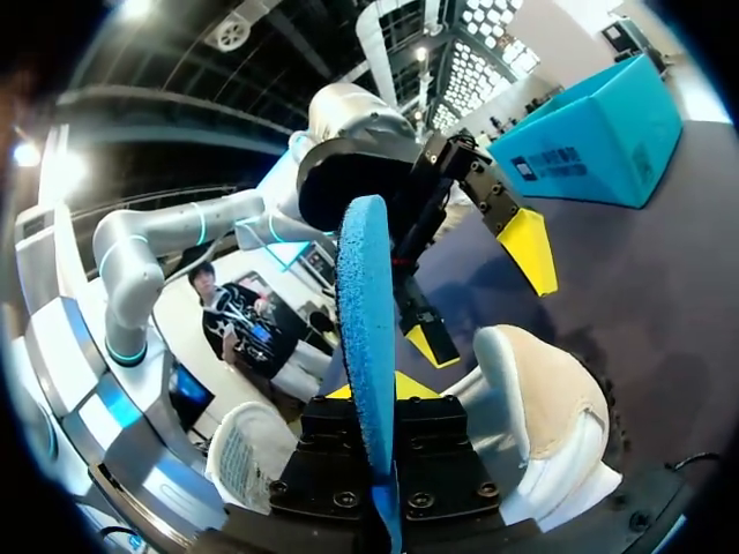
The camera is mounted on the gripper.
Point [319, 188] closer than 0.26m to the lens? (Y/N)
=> Y
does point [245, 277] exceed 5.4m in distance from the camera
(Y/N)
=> N
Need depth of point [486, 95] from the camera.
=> 4.84m
